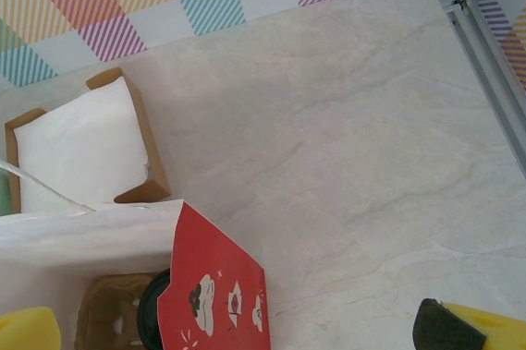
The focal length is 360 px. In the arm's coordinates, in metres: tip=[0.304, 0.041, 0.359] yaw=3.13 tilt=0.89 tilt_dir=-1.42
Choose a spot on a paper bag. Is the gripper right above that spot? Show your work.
Paper bag: at (52, 242)
Spot straight below the gripper: (302, 342)
Offset right in the picture ~ -0.181 m
Offset up in the picture ~ 0.073 m
Picture right, in the arm's axes = (cos(yaw), sin(yaw)) = (cos(3.13), sin(3.13)) = (-1.000, 0.012)
Picture up, in the arm's axes = (-sin(yaw), cos(yaw)) = (-0.012, -1.000)
Move = offset right * picture right + offset up * picture up = -0.181 * (-1.000, 0.012) + 0.073 * (-0.012, -1.000) = (0.180, -0.075) m
New position = tip + move = (0.304, 0.041) + (0.180, -0.075) = (0.484, -0.034) m
Distance to move = sqrt(0.180**2 + (-0.075)**2) = 0.195 m
Lined up (within 0.02 m)? 0.195 >= 0.02, so no
